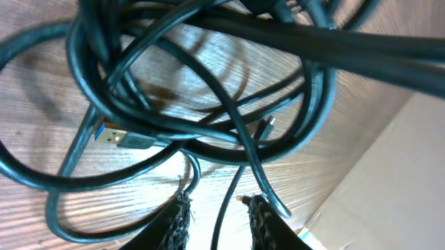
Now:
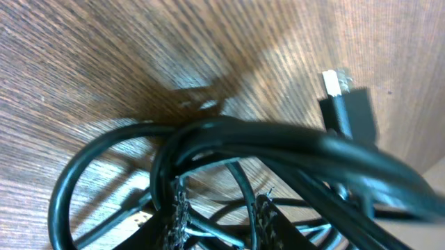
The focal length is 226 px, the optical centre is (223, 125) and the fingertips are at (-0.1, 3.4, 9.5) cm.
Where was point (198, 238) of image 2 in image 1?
[181, 143]
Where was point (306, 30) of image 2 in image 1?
out of view
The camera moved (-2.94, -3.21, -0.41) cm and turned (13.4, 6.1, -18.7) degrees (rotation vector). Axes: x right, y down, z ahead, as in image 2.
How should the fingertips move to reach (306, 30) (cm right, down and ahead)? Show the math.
Same point in image 1: out of view, so can't triangulate
Estimated depth ≈ 10.9 cm
Right of the camera = (x − centre x) × depth ÷ focal length = (306 − 223) × 10.9 ÷ 226 = 4.0 cm
Down from the camera = (y − centre y) × depth ÷ focal length = (30 − 125) × 10.9 ÷ 226 = -4.6 cm
Offset = (right, down, depth) − fingertips = (4.0, -4.6, 10.9) − (-0.1, 3.4, 9.5) = (4.1, -8.0, 1.4) cm
Would the fingertips close on that exact spot? no
